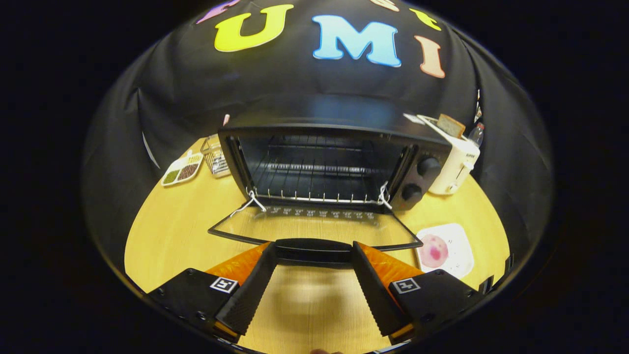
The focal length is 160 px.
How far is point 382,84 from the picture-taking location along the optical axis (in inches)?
19.20

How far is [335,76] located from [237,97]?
0.375m

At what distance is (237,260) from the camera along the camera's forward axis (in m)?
0.094

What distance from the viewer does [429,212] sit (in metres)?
0.306

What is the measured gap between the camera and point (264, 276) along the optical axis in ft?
0.307

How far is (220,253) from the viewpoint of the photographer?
0.203 m

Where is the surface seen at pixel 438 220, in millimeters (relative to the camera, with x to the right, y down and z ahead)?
(283, 112, 284)

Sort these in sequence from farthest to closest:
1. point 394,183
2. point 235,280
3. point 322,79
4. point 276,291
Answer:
point 322,79
point 394,183
point 276,291
point 235,280

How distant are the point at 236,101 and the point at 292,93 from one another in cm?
22.0

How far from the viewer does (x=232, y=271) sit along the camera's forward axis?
0.255ft

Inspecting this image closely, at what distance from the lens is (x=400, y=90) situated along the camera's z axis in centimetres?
50.3

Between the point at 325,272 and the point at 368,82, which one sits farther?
the point at 368,82

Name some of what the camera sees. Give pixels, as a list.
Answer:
- toaster oven [334, 162]
- white plate [460, 249]
- wire rack [314, 184]
- door handle [313, 247]
- wooden table [167, 236]
- white toaster [454, 162]

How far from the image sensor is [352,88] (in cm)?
50.0

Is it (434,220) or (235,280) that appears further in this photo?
(434,220)

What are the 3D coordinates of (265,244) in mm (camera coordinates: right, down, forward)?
(-51, 71, 131)

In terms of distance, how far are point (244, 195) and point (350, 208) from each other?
0.198 m

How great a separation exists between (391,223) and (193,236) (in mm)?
401
